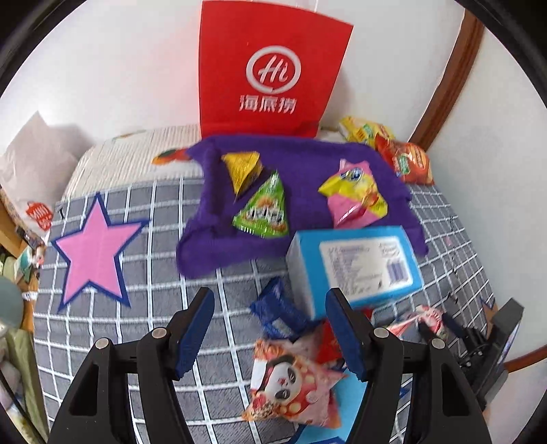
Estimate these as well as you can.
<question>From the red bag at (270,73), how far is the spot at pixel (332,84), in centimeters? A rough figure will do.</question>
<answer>11 cm</answer>
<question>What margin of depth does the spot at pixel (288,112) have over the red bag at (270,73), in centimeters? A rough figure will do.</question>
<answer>7 cm</answer>
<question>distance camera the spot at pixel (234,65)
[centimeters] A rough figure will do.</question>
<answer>23 cm</answer>
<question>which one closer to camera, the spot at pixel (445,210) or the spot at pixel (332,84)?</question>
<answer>the spot at pixel (332,84)</answer>
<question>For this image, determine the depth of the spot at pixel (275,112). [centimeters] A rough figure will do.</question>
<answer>31 cm</answer>
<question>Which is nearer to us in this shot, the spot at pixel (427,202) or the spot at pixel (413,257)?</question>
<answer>the spot at pixel (413,257)</answer>
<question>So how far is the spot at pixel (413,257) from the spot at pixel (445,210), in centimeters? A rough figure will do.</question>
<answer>33 cm</answer>
